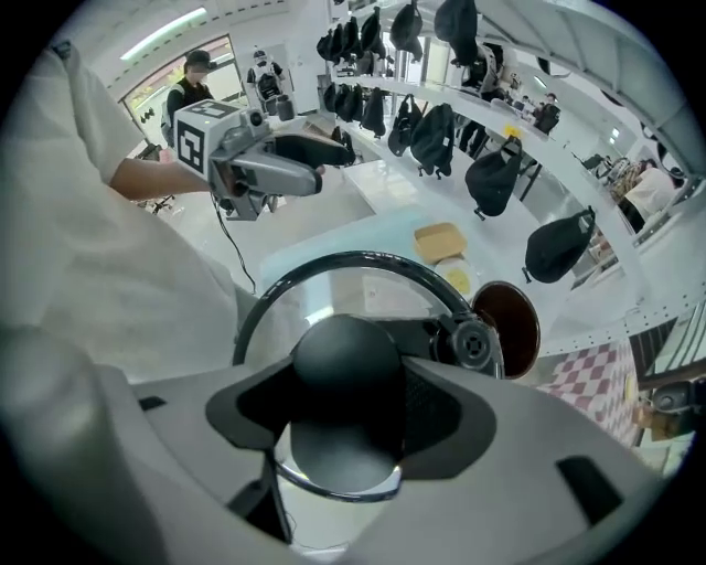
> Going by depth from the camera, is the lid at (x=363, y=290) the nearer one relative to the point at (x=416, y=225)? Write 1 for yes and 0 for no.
1
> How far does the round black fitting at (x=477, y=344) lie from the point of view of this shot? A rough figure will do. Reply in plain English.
Maybe 10 cm.
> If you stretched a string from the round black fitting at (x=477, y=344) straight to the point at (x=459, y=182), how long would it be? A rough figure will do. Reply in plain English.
My estimate is 91 cm.
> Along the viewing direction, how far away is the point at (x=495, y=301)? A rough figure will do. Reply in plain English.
It's 36 cm away.
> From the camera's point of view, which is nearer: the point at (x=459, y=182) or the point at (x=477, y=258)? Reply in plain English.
Looks like the point at (x=477, y=258).
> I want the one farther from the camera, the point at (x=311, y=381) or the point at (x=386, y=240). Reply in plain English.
The point at (x=386, y=240), it's more distant.
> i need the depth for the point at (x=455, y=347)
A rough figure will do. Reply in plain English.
10 cm.
